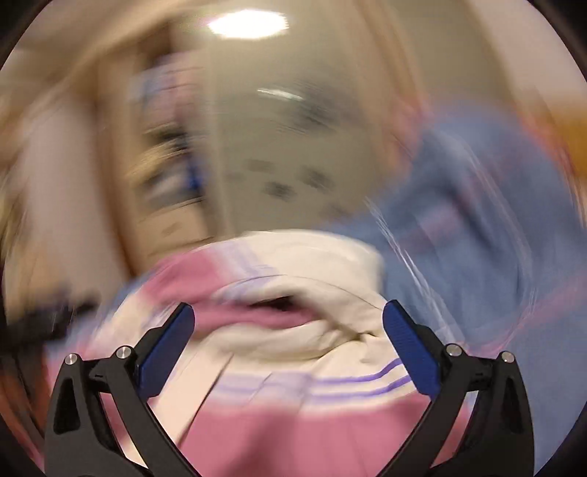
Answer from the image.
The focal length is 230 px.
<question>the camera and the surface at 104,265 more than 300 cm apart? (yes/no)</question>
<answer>no</answer>
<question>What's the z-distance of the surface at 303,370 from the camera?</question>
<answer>21.7 cm</answer>
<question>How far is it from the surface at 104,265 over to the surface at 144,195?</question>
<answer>108.4 cm</answer>
